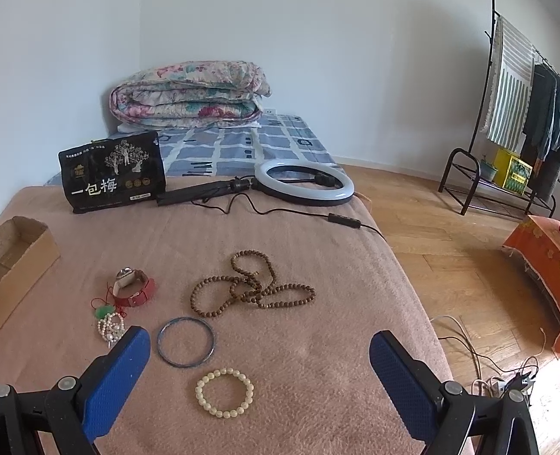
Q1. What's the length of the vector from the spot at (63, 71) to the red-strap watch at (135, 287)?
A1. approx. 95.0 cm

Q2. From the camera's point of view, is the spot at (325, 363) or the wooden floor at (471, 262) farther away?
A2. the wooden floor at (471, 262)

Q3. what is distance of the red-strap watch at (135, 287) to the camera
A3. approx. 33.3 cm

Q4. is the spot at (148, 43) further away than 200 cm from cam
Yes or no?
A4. no

